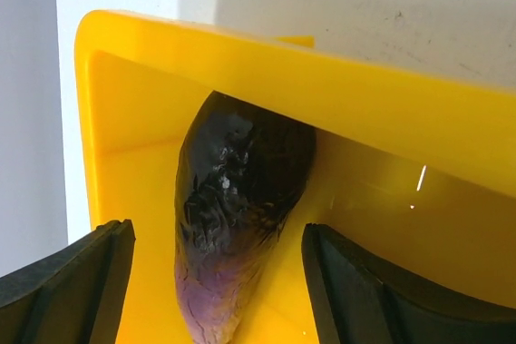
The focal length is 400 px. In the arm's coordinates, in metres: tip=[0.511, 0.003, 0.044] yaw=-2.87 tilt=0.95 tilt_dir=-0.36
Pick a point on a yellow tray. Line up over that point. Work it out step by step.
Yellow tray: pixel (501, 205)
Where the gripper would land: (217, 228)
Offset right in the image ≈ 0.079 m
Offset up in the image ≈ 0.028 m
Image right, in the arm's axes = (cos(yaw), sin(yaw)) = (cos(-2.87), sin(-2.87)) = (-0.963, -0.268)
Image up, in the arm's axes = (-sin(yaw), cos(yaw)) = (0.268, -0.963)
Move = offset right × image right + offset up × image up = 0.079 × (-0.963, -0.268) + 0.028 × (0.268, -0.963) = (-0.069, -0.048) m
Target = tip + move = (0.511, 0.003) + (-0.069, -0.048) = (0.442, -0.045) m
Length of the move = √((-0.069)² + (-0.048)²) = 0.084 m
Already lined up (within 0.02 m)? 0.084 ≥ 0.02, so no
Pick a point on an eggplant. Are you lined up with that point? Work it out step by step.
Eggplant: pixel (246, 160)
Where the gripper would land: (217, 228)
Offset right in the image ≈ 0.024 m
Offset up in the image ≈ 0.036 m
Image right, in the arm's axes = (cos(yaw), sin(yaw)) = (cos(-2.87), sin(-2.87)) = (-0.963, -0.268)
Image up, in the arm's axes = (-sin(yaw), cos(yaw)) = (0.268, -0.963)
Move = offset right × image right + offset up × image up = 0.024 × (-0.963, -0.268) + 0.036 × (0.268, -0.963) = (-0.013, -0.041) m
Target = tip + move = (0.511, 0.003) + (-0.013, -0.041) = (0.498, -0.038) m
Length of the move = √((-0.013)² + (-0.041)²) = 0.043 m
Lined up (within 0.02 m)? 0.043 ≥ 0.02, so no
